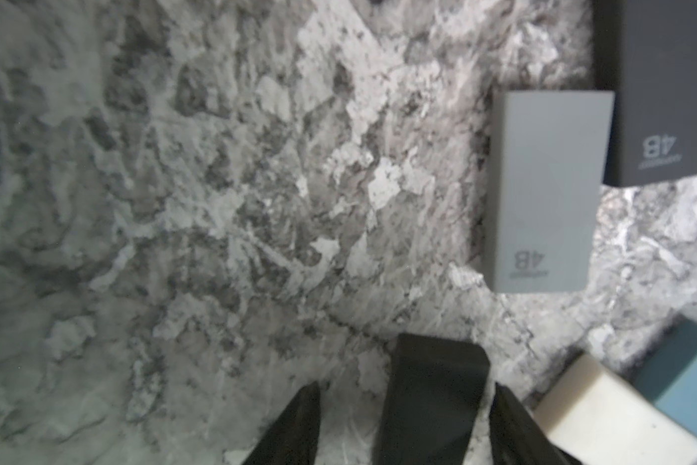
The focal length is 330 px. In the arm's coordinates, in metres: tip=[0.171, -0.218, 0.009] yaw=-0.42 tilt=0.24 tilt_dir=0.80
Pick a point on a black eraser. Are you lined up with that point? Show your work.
Black eraser: at (439, 370)
Spot straight below the gripper: (399, 402)
Error right in the picture ≈ 0.011 m
Error up in the picture ≈ 0.016 m
Picture right, in the arm's axes = (cos(yaw), sin(yaw)) = (cos(-0.42), sin(-0.42)) = (0.913, -0.408)
Picture up, in the arm's axes = (-sin(yaw), cos(yaw)) = (0.408, 0.913)
Move = error right * picture right + error up * picture up = 0.011 * (0.913, -0.408) + 0.016 * (0.408, 0.913) = (0.017, 0.010) m
Goal = tip + move = (0.171, -0.218) + (0.017, 0.010) = (0.188, -0.208) m
Length of the move = sqrt(0.017^2 + 0.010^2) = 0.01972 m
Lined up (within 0.02 m)? 0.01972 < 0.02, so yes
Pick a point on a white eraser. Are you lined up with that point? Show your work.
White eraser: at (595, 417)
Spot straight below the gripper: (399, 402)
Error right in the picture ≈ 0.055 m
Error up in the picture ≈ -0.002 m
Picture right, in the arm's axes = (cos(yaw), sin(yaw)) = (cos(-0.42), sin(-0.42)) = (0.913, -0.408)
Picture up, in the arm's axes = (-sin(yaw), cos(yaw)) = (0.408, 0.913)
Move = error right * picture right + error up * picture up = 0.055 * (0.913, -0.408) + (-0.002) * (0.408, 0.913) = (0.049, -0.024) m
Goal = tip + move = (0.171, -0.218) + (0.049, -0.024) = (0.220, -0.242) m
Length of the move = sqrt(0.049^2 + (-0.024)^2) = 0.055 m
Lined up (within 0.02 m)? 0.055 >= 0.02, so no
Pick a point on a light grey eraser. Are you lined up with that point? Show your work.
Light grey eraser: at (549, 126)
Spot straight below the gripper: (399, 402)
Error right in the picture ≈ 0.033 m
Error up in the picture ≈ 0.072 m
Picture right, in the arm's axes = (cos(yaw), sin(yaw)) = (cos(-0.42), sin(-0.42)) = (0.913, -0.408)
Picture up, in the arm's axes = (-sin(yaw), cos(yaw)) = (0.408, 0.913)
Move = error right * picture right + error up * picture up = 0.033 * (0.913, -0.408) + 0.072 * (0.408, 0.913) = (0.060, 0.052) m
Goal = tip + move = (0.171, -0.218) + (0.060, 0.052) = (0.231, -0.166) m
Length of the move = sqrt(0.060^2 + 0.052^2) = 0.079 m
Lined up (within 0.02 m)? 0.079 >= 0.02, so no
